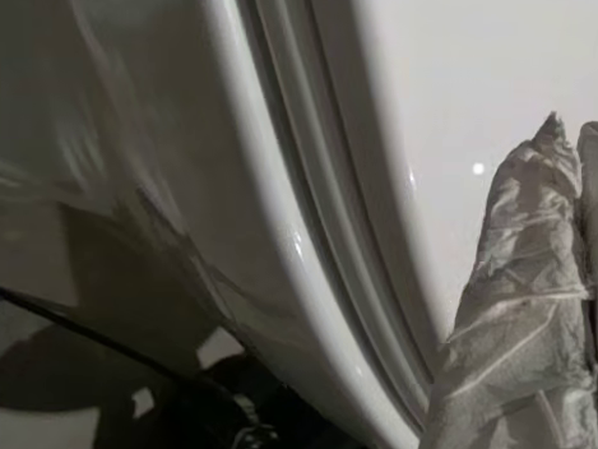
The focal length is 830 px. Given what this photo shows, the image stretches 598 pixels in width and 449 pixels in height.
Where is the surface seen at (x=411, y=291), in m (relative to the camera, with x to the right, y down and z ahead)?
(0.033, 0.020, 0.243)

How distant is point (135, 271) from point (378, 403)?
45.0 centimetres

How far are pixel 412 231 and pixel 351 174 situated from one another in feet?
0.077

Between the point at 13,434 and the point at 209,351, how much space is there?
163 millimetres

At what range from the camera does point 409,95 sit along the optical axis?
22.6 cm

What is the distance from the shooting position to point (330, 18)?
0.691 ft

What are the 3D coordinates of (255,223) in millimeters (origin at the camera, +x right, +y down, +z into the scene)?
(-11, 0, 255)

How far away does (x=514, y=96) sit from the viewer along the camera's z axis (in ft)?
0.869

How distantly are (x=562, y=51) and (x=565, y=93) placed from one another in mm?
16

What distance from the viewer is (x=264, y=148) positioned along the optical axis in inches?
9.42

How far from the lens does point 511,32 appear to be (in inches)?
10.18

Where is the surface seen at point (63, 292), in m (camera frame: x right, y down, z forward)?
(-0.169, 0.051, 0.676)

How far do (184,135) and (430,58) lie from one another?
77 mm

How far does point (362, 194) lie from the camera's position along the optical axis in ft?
0.760

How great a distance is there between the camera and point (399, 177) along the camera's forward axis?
0.227m

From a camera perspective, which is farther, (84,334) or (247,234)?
(84,334)

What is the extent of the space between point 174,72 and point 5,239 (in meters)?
0.434

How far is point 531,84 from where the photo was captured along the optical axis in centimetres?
27.2

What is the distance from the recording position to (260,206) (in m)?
0.249

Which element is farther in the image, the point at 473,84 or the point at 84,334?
the point at 84,334
